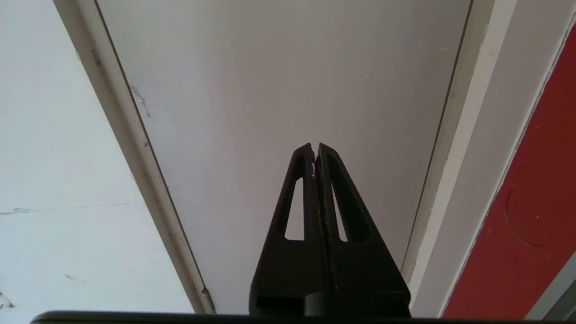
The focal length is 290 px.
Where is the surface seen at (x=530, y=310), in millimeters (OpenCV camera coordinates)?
(430, 257, 525)

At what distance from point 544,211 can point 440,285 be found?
0.369 m

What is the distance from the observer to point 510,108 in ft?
1.587

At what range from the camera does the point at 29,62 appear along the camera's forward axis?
1.379 ft

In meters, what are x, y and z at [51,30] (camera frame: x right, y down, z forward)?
(-0.326, -0.186, 0.398)

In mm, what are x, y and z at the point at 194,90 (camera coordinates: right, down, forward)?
(-158, -126, 483)

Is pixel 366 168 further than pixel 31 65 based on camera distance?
Yes

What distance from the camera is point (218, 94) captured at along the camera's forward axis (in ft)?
1.603

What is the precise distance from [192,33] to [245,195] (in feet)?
1.049

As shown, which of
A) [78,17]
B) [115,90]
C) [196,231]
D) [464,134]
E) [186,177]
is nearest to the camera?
[78,17]

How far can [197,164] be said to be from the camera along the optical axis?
56.5cm

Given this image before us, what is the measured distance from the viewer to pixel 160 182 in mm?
589

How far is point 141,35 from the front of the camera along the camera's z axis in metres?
0.433

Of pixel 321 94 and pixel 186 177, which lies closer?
pixel 321 94

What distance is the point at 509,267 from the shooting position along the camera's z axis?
1.860ft

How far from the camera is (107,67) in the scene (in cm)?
46.0

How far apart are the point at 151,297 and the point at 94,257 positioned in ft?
0.612

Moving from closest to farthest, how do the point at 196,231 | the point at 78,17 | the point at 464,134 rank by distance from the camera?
the point at 78,17
the point at 464,134
the point at 196,231

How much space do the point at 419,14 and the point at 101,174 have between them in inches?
23.60

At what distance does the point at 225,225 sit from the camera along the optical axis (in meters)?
0.663

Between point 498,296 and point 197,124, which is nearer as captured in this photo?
point 197,124

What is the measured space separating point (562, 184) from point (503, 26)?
0.830 feet

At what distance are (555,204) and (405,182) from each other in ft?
0.778
